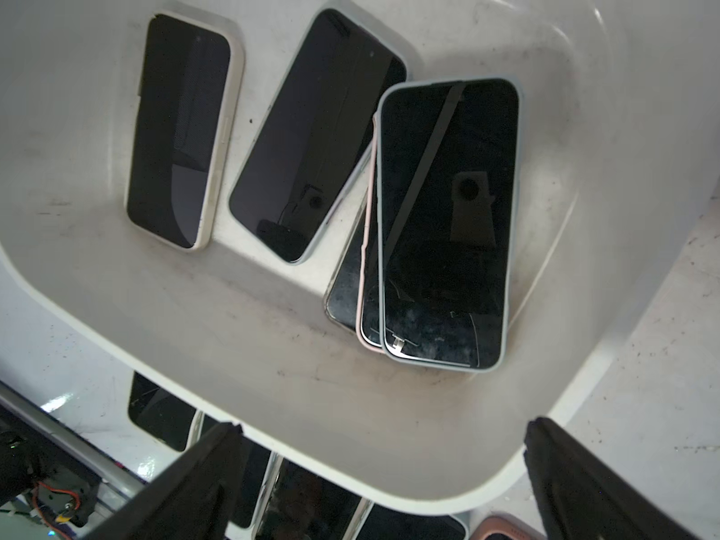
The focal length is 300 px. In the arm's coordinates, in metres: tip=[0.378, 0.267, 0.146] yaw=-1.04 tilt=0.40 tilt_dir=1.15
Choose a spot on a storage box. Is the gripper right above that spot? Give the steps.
Storage box: pixel (281, 383)
Spot straight below the gripper: (419, 331)
Error right in the picture ≈ -0.088 m
Error up in the picture ≈ -0.038 m
Picture right, in the arm's axes = (cos(yaw), sin(yaw)) = (cos(-1.04), sin(-1.04)) = (0.506, -0.862)
Picture up, in the arm's axes = (-sin(yaw), cos(yaw)) = (0.862, 0.506)
Move = error right · picture right + error up · picture up = -0.088 · (0.506, -0.862) + (-0.038) · (0.862, 0.506) = (-0.077, 0.057) m
Target = tip + move = (0.378, 0.267) + (-0.077, 0.057) = (0.301, 0.324) m
Length of the move = √((-0.077)² + 0.057²) = 0.096 m
Lined up (within 0.02 m)? 0.096 ≥ 0.02, so no
